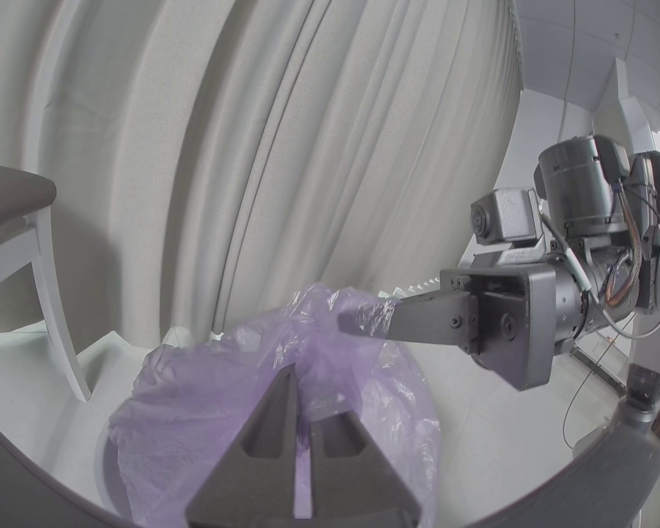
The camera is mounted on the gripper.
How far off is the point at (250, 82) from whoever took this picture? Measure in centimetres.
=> Roughly 34.3 centimetres.
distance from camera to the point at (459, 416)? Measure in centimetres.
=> I'd estimate 71.1 centimetres.
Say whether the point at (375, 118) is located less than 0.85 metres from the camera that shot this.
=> Yes.
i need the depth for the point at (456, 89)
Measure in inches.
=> Close to 32.2 inches.
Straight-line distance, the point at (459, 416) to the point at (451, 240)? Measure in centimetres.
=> About 152.8 centimetres.
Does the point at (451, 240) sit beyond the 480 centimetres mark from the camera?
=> No.
